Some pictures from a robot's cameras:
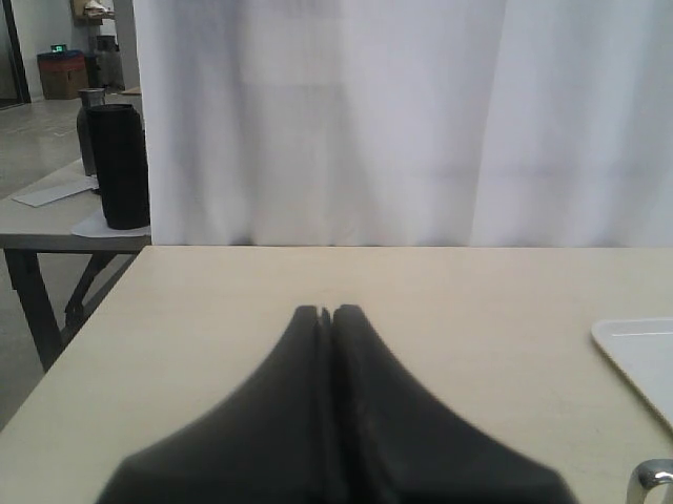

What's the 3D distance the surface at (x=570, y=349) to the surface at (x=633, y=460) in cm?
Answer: about 13.5 centimeters
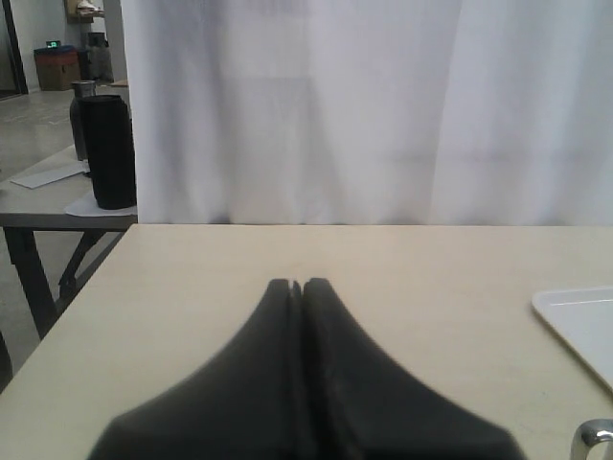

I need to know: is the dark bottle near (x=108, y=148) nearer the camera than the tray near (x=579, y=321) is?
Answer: no
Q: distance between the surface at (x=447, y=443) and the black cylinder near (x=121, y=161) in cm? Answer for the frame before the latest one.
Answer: about 74.0 centimeters
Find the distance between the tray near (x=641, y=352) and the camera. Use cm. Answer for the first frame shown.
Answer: about 50.1 centimeters
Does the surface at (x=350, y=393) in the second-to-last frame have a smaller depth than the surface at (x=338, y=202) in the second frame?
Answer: yes
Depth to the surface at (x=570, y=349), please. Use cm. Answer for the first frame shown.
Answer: about 50.5 centimeters
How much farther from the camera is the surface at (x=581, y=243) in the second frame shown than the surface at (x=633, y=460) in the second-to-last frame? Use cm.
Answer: 28.2 centimeters
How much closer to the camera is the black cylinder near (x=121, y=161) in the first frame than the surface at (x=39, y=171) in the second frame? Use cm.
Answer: 21.9 centimeters
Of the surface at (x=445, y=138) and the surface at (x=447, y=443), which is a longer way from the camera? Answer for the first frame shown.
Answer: the surface at (x=445, y=138)
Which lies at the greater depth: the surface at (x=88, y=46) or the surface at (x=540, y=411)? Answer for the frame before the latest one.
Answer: the surface at (x=88, y=46)
